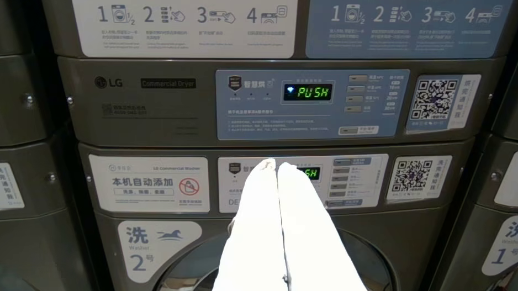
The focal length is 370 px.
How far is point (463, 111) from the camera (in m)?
0.570
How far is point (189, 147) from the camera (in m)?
0.564
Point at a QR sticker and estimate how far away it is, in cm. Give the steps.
Location: (435, 91)
Opposite edges: (434, 79), (434, 119)
Size in pixels = 119 - 79 = 40 px
True size: about 6.2 cm
Depth = focal length * true size / size in pixels = 370 * 6.2 / 40 = 57.4 cm
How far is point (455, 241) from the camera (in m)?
0.738
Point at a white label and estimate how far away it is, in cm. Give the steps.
Location: (133, 26)
Opposite edges: (77, 27), (295, 27)
Size in pixels = 295 - 77 = 218 px
True size: about 28.4 cm
Depth = focal length * true size / size in pixels = 370 * 28.4 / 218 = 48.2 cm
